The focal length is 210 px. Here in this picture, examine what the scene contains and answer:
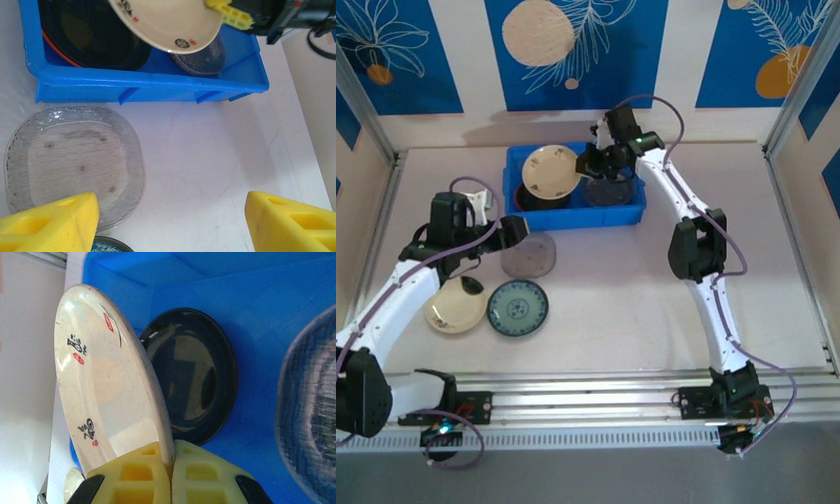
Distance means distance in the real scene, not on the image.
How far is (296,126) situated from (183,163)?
1.529 feet

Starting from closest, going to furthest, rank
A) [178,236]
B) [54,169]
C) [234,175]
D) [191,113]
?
1. [54,169]
2. [178,236]
3. [191,113]
4. [234,175]

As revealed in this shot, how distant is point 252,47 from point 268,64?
28.4 centimetres

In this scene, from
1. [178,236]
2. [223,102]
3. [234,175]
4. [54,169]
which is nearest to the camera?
[54,169]

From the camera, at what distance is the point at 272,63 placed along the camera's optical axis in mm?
637

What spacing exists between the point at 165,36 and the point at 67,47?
4.59 inches

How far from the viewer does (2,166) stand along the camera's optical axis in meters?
0.20

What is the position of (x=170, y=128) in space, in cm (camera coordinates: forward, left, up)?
(33.7, -0.3, -0.3)

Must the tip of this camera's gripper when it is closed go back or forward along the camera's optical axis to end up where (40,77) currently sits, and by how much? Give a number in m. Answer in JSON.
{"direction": "forward", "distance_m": 0.064}

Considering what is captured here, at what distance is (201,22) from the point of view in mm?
240

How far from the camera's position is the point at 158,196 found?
0.29m

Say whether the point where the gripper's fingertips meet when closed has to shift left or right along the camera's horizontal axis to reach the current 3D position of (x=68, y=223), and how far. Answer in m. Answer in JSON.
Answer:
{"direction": "left", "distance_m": 0.035}

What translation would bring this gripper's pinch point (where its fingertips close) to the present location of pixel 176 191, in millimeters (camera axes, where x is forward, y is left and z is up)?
(218, -11, -65)

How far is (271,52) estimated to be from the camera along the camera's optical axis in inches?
25.74

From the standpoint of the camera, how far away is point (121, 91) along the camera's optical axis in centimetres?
24.8

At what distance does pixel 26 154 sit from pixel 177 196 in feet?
0.67

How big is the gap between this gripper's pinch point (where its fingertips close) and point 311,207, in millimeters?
54

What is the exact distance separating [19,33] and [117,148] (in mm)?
180

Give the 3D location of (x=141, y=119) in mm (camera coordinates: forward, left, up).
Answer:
(308, 40, 9)

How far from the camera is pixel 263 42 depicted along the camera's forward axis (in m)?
0.64

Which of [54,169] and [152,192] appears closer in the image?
[54,169]

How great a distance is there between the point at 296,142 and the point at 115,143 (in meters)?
0.55

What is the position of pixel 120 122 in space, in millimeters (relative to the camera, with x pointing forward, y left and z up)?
(287, 66, 4)

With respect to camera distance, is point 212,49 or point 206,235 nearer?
point 206,235

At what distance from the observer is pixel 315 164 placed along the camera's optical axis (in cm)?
63.2

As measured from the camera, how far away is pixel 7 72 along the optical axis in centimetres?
22.5

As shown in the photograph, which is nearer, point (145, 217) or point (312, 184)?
point (145, 217)
